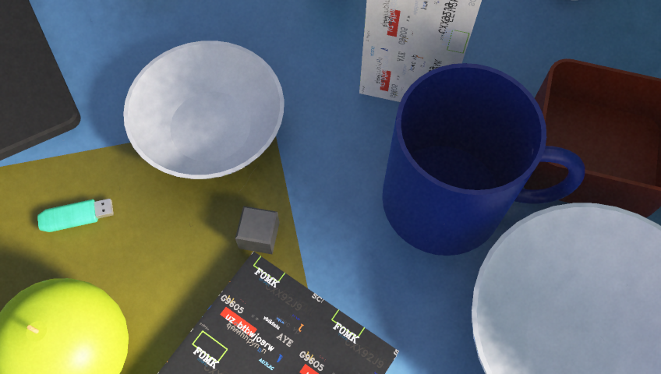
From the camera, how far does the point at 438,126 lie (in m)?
0.49

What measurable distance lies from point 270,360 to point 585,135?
0.29 meters

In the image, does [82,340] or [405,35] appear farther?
[405,35]

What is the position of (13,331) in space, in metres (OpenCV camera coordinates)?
(-0.181, 0.083, 0.386)

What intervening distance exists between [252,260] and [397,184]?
113 millimetres

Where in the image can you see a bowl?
[203, 110]

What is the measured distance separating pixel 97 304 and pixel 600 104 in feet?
1.30

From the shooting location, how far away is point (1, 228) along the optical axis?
489 millimetres

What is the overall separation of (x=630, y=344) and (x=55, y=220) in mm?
406

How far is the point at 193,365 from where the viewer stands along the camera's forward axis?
433 mm

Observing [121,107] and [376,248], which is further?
[121,107]

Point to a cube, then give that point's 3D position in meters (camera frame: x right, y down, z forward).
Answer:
(257, 230), at (-0.050, 0.030, 0.463)

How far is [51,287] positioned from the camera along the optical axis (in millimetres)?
404

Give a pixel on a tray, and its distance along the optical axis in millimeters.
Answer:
(603, 134), 520 millimeters

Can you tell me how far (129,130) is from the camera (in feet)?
1.59

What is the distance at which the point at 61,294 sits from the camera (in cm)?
39.9

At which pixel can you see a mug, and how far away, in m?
(466, 150), 0.510 m

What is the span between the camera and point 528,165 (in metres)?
0.42

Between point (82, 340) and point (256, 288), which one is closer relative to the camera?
point (82, 340)

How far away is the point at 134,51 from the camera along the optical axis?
55.3cm

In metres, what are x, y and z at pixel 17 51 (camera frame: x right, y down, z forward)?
(-0.249, -0.108, 0.538)
